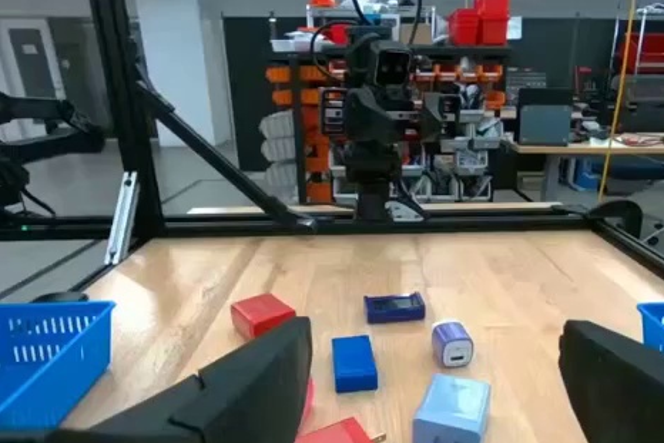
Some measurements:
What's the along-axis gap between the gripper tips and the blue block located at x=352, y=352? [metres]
In the gripper's forward direction, the gap from the tips to the blue block located at x=352, y=352 measures 0.247 m.
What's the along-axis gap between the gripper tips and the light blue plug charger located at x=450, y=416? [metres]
In the gripper's forward direction, the gap from the tips to the light blue plug charger located at x=450, y=416 measures 0.152 m.
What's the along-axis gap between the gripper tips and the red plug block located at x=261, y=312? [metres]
In the gripper's forward direction, the gap from the tips to the red plug block located at x=261, y=312 measures 0.300 m.
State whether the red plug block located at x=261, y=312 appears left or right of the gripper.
For alignment with the red plug block located at x=261, y=312, the direction of travel is left.
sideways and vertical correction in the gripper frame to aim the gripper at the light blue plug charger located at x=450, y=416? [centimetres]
To center the light blue plug charger located at x=450, y=416 on the tool axis, the gripper moves 3.0 cm to the right and 15.2 cm down.
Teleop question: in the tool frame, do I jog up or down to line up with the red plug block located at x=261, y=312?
To aim directly at the red plug block located at x=261, y=312, the end effector must shift, in its own frame, down.
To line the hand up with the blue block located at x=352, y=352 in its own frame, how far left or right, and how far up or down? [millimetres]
In gripper coordinates, pointing the fingers straight at the blue block located at x=352, y=352 calls for a shift of 42 mm to the left and 164 mm down.
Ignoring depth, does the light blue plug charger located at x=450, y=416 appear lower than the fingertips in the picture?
Yes.
